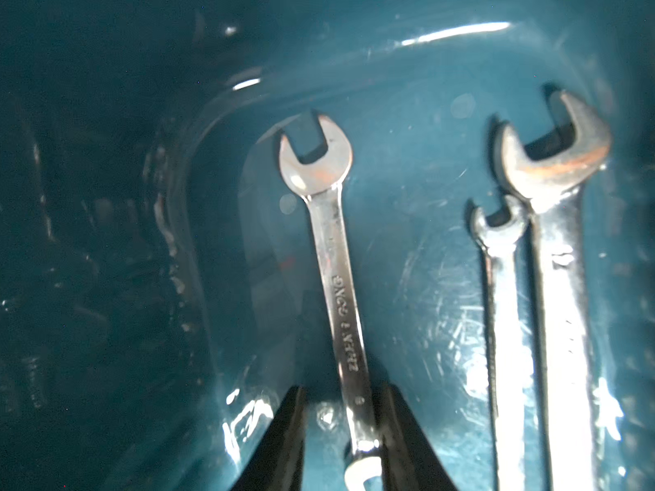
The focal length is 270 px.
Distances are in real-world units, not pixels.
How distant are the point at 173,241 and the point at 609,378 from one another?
14.3cm

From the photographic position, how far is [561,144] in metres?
0.07

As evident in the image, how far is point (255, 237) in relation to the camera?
0.306 ft

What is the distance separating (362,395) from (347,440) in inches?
0.69

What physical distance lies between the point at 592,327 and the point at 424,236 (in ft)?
0.18

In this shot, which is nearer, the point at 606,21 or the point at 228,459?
the point at 606,21

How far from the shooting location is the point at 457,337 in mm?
85

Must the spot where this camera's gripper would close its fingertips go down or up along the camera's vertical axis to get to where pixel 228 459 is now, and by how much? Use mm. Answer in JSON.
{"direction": "down", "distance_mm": 26}

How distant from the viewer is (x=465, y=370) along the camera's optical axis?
0.281 feet

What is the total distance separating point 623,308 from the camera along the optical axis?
2.90 inches

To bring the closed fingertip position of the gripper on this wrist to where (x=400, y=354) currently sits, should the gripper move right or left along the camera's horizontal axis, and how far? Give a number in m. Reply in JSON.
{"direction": "right", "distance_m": 0.018}

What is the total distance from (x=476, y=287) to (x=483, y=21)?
2.74 inches

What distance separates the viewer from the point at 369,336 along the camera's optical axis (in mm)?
90

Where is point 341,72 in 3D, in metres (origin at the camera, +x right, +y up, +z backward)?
(0.004, 0.048, -0.080)

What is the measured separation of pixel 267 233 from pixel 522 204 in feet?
0.26

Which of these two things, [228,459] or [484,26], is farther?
[228,459]

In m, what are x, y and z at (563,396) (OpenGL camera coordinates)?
(0.072, -0.043, -0.079)

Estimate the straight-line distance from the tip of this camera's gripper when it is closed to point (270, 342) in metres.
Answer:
0.03

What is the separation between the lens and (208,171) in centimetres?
9.2

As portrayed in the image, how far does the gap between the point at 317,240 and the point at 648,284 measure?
0.304 ft

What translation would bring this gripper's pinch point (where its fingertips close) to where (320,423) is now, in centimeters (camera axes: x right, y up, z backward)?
(-0.9, -1.0, -0.2)

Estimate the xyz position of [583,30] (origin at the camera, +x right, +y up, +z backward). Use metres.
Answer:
(0.065, 0.051, -0.065)

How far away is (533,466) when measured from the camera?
0.281 feet

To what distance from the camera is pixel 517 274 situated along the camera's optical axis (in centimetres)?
7.9
